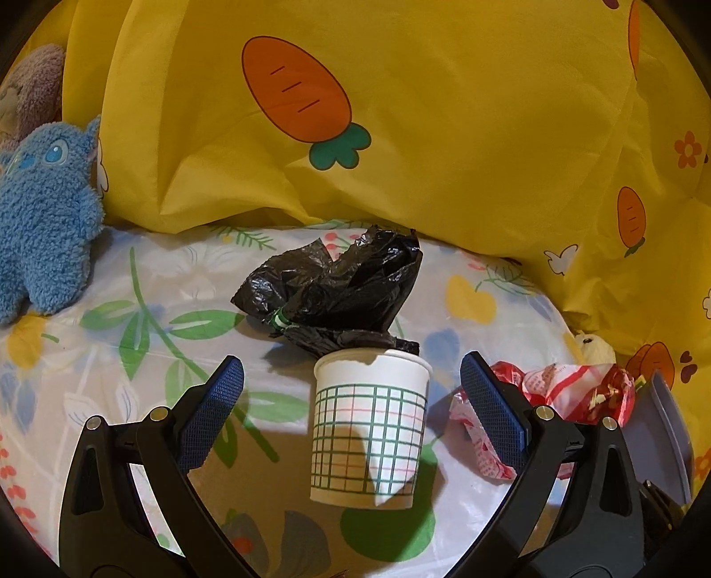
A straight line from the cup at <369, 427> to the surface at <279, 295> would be 108 mm long.
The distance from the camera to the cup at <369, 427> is 107 mm.
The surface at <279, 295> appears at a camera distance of 180 mm.
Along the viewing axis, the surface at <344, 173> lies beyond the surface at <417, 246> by 160 mm.
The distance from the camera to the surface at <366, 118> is 234 mm.
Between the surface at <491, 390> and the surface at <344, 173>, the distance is 251 mm.
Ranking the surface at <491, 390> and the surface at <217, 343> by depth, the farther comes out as the surface at <217, 343>.
